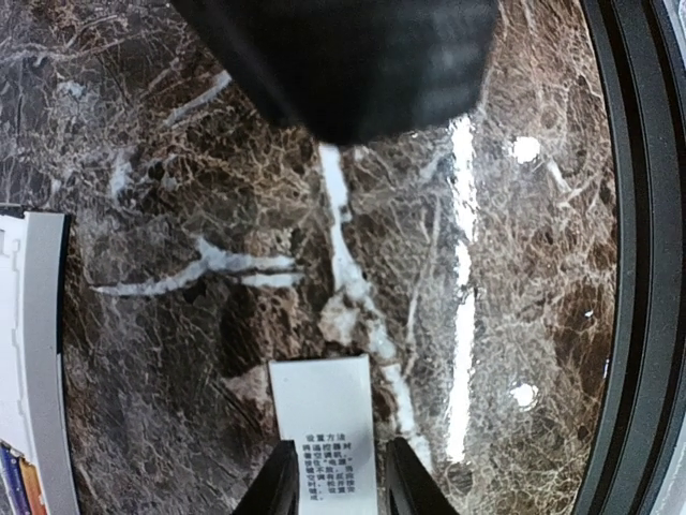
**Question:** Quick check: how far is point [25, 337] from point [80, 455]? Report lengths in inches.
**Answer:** Just about 2.4 in.

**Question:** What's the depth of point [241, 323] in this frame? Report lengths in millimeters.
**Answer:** Close to 106 mm.

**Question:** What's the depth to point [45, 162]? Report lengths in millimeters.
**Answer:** It's roughly 106 mm from the lens.

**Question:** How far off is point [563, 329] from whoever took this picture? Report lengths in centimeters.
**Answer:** Roughly 10.3 cm from the viewpoint.

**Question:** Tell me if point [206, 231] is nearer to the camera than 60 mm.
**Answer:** No.

